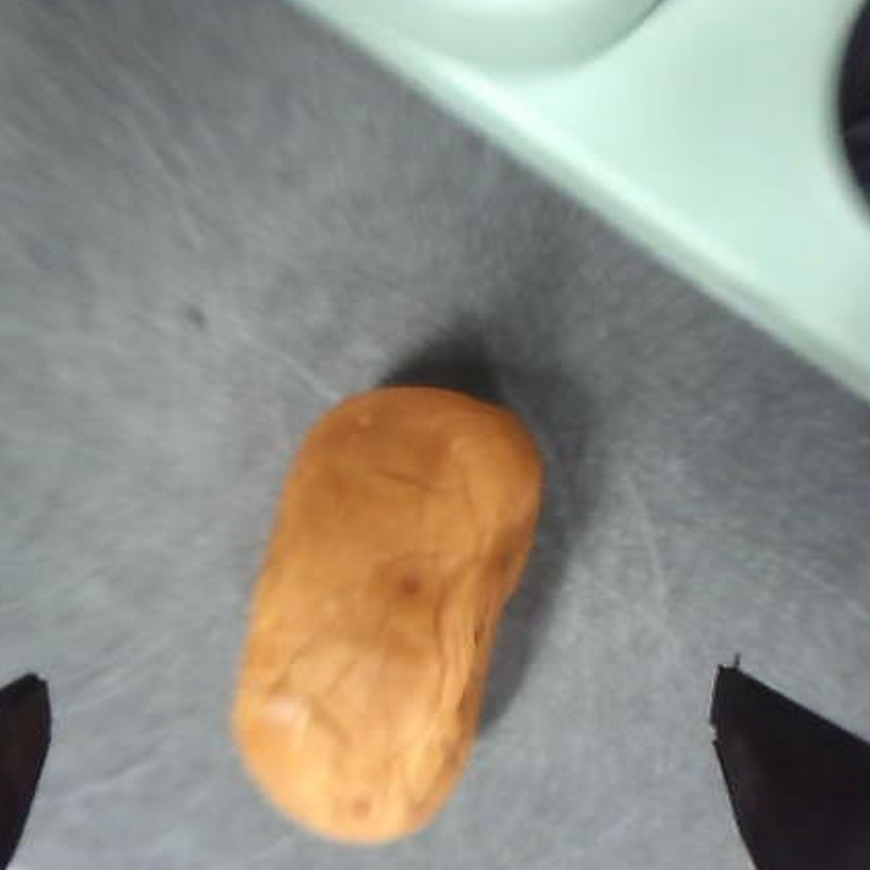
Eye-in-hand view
Q1. How far should the end effector advance along its axis to be level with the potato near (389, 609) (inches)?
A1. 1.6

